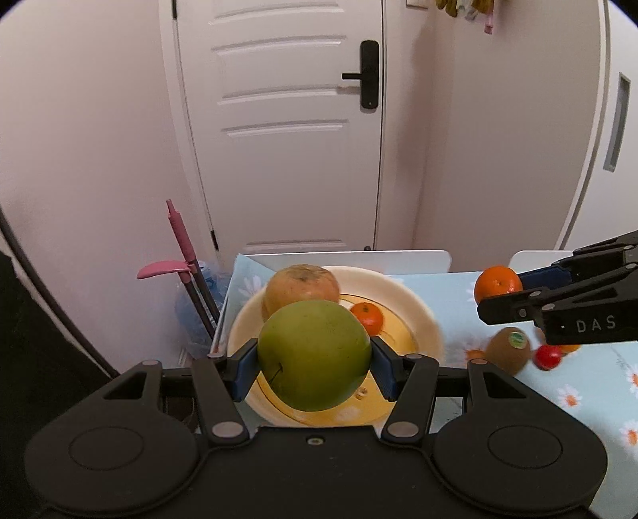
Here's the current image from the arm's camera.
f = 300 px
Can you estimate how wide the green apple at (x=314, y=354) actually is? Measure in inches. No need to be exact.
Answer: About 2 inches
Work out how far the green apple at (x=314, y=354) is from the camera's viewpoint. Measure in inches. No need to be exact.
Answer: About 5 inches
